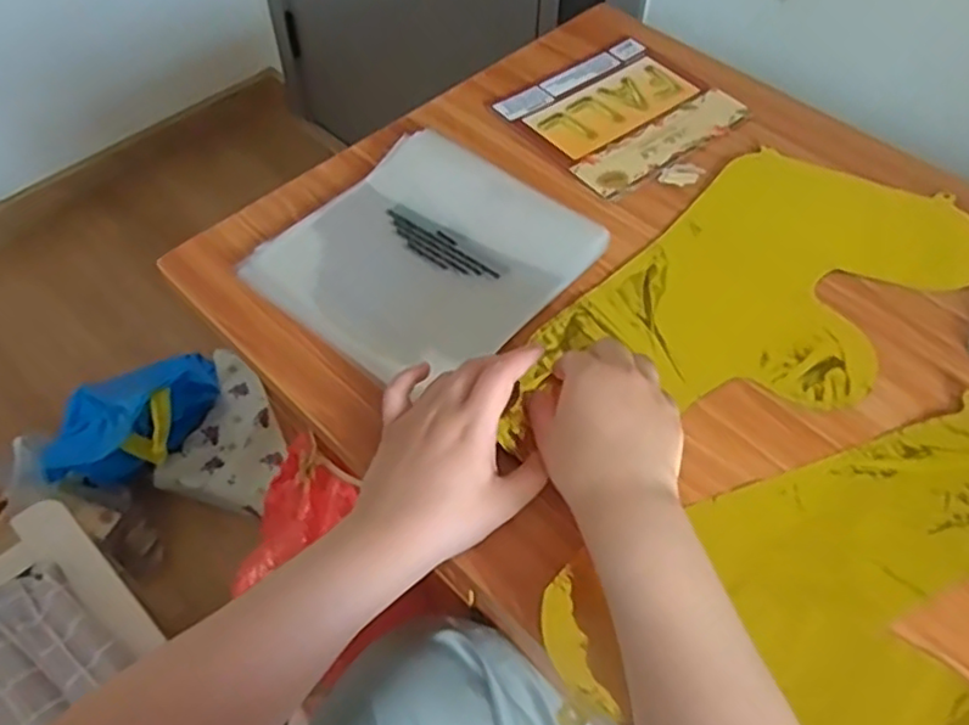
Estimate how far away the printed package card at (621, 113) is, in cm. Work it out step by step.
Opposite edges: (493, 105), (747, 111)
Real size: about 23.9 cm
Size in pixels = sqrt((747 - 493)^2 + (111 - 105)^2) = 254 px
Focal length: about 740 px
Depth = focal length * real size / size in pixels = 740 * 23.9 / 254 = 69.6 cm
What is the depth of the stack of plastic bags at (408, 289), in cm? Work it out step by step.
Opposite edges: (238, 275), (608, 236)
Real size: about 29.2 cm
Size in pixels = sqrt((608 - 238)^2 + (275 - 236)^2) = 372 px
Depth = focal length * real size / size in pixels = 740 * 29.2 / 372 = 58.1 cm
